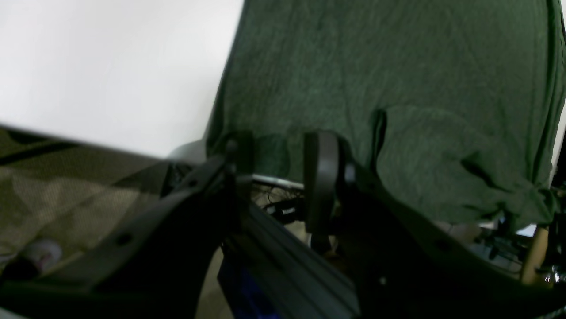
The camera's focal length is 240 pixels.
Under 150 cm from the camera, the spot at x=25, y=191? Yes or no? yes
The spot at x=335, y=22 vs the spot at x=85, y=202: is the first one nearer the camera? Yes or no? yes
Please compute the straight-line distance between the spot at x=335, y=22 and the spot at x=33, y=181. Use cm. Use a full sentence. The spot at x=335, y=22 and the spot at x=33, y=181 sit about 85.5 cm from each other.
What's the distance between the spot at x=85, y=202 and the spot at x=42, y=215? Use cm. Use a full sentence. Between the spot at x=85, y=202 and the spot at x=42, y=215, the distance is 9.9 cm.
How far does the spot at x=42, y=215 lie from the point of view of this shot? Use cm. Use a full sentence. Relative to the camera, the spot at x=42, y=215 sits at a depth of 64.5 cm.
I want to know how far the spot at x=33, y=181 is from the camera. Use cm. Use a full sentence. The spot at x=33, y=181 sits 61.9 cm from the camera.
Estimate, in the real 3D scene, the distance from the spot at x=64, y=192 to the spot at x=25, y=191. Use cm. Use a full sentence. The spot at x=64, y=192 and the spot at x=25, y=191 sit about 7.9 cm from each other.
Quick one: depth of the spot at x=64, y=192? Use cm. Use a full sentence. The z-distance from the camera to the spot at x=64, y=192 is 65.9 cm.
